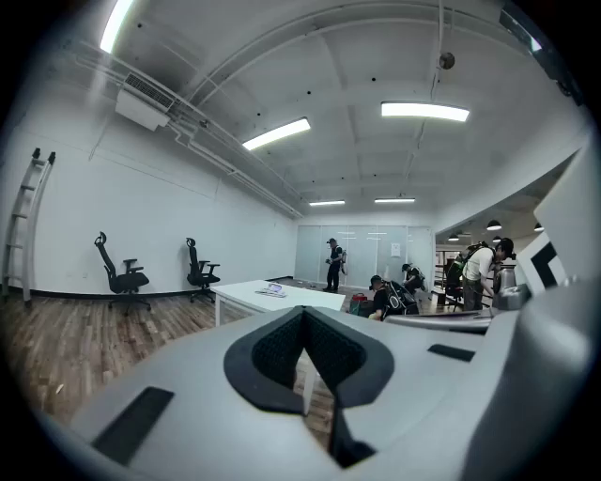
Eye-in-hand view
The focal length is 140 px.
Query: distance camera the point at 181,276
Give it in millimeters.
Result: 2172 millimeters
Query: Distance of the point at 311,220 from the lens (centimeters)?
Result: 577.7 centimeters
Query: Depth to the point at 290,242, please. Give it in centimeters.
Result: 575.2 centimeters
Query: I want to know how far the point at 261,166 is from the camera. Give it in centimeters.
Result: 341.6 centimeters
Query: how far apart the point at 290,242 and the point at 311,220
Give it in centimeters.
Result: 125.7 centimeters
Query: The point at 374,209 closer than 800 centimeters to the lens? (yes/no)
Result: yes
